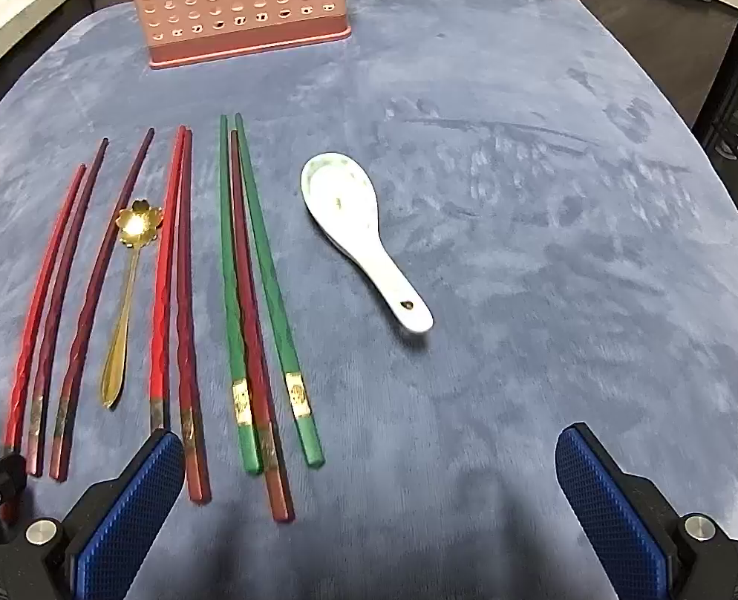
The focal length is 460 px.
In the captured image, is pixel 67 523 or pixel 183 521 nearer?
pixel 67 523

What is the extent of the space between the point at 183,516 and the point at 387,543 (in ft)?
0.269

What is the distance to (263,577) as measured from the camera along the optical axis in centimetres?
14.8

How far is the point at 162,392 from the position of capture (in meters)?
0.184

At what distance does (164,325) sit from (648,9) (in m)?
0.977

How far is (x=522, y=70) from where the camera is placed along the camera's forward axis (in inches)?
12.93

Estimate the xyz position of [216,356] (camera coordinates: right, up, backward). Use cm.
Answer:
(-6.9, -2.5, -19.9)

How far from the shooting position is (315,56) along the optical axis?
340 mm

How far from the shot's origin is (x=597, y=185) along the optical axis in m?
0.255

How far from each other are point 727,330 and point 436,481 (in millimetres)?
183

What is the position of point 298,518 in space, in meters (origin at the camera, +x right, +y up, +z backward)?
(-0.027, -0.084, -0.161)

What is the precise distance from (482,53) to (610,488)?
36.4 centimetres

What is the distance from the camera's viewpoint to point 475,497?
16.4 cm

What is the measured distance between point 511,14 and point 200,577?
52.4 centimetres

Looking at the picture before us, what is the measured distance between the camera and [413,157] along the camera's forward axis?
0.874 ft

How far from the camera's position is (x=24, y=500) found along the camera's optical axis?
0.518 ft

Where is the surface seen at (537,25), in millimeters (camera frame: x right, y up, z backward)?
(171, 280, -386)

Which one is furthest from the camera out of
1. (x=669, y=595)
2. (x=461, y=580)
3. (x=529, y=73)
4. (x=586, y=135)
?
(x=529, y=73)

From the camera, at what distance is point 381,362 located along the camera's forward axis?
19.6 cm

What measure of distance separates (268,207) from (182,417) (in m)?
0.124

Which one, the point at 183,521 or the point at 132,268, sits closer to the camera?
the point at 183,521

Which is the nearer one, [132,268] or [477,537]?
[477,537]

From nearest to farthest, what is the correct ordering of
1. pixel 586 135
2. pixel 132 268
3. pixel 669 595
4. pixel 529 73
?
pixel 669 595, pixel 132 268, pixel 586 135, pixel 529 73
